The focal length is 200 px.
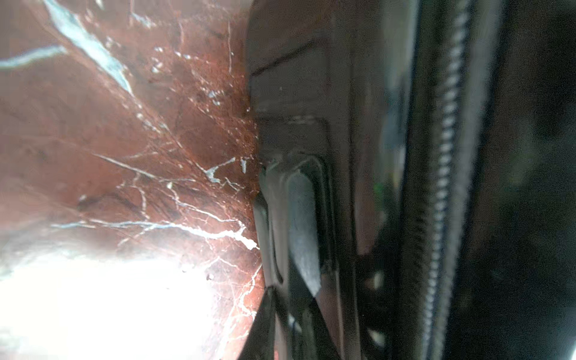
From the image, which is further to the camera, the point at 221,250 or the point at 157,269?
the point at 221,250

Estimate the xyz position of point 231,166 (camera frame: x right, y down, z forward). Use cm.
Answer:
(-3.7, -0.8, 13.2)

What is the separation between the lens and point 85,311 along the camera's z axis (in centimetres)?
9.8

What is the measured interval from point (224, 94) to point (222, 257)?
10.0cm

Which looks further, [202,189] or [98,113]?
[202,189]

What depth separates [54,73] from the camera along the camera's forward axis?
0.080m

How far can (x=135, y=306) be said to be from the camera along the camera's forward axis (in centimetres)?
11.1

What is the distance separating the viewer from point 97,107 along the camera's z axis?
0.089 metres

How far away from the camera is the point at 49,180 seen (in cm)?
8.4

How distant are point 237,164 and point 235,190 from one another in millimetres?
17

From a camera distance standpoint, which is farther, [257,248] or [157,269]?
[257,248]

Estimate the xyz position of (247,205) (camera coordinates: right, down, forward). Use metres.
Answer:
(-0.028, 0.018, 0.145)

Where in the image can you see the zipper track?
(442,174)

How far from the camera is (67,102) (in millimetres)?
83

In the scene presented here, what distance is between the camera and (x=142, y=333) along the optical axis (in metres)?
0.116

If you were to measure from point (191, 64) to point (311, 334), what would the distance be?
128 millimetres

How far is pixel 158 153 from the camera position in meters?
0.106
